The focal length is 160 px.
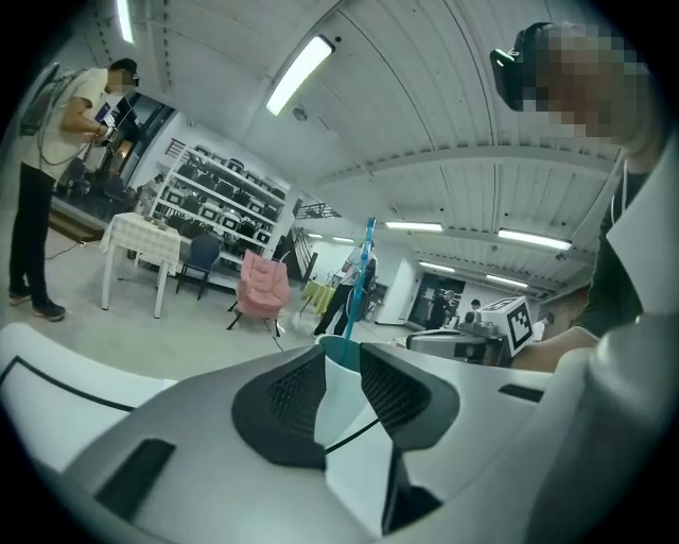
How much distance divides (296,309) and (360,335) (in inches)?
56.74

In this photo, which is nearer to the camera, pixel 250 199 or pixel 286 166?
pixel 250 199

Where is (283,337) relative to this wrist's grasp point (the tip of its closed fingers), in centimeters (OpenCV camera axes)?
(-75.8, 81.9, 179.8)

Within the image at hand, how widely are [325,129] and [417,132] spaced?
1.172 meters

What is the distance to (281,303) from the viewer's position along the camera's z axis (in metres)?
1.807

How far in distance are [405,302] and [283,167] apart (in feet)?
17.030

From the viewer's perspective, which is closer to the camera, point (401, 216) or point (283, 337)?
point (283, 337)

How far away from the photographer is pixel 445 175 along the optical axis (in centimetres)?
193.5

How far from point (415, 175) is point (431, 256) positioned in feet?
11.149

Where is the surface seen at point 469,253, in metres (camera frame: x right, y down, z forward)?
(3.526, -0.448, 3.757)

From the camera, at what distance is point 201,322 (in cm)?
131.4

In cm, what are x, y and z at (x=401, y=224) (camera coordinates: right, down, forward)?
(124.6, -94.2, 318.8)

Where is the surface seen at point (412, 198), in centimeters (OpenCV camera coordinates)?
(135.3, -138.2, 281.1)

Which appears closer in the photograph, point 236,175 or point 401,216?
point 236,175

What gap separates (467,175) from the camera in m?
1.717

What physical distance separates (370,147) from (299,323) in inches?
118.86

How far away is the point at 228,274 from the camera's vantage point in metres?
2.795

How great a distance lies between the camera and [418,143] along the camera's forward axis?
164.4cm

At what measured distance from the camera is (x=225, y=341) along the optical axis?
1.282 metres

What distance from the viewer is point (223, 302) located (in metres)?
2.028

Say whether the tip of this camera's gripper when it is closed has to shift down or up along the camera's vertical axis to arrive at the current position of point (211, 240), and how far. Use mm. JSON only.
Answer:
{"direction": "up", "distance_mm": 477}

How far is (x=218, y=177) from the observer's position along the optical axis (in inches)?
87.33

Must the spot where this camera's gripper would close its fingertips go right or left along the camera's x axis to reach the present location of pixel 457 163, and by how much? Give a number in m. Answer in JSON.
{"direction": "right", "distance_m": 1.376}

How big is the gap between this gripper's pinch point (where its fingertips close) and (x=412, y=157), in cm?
255.1

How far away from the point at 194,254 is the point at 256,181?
158.3 cm

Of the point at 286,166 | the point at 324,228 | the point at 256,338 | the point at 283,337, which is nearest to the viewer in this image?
the point at 256,338

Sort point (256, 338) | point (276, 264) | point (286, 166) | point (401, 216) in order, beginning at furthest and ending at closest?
point (401, 216) > point (286, 166) > point (276, 264) > point (256, 338)
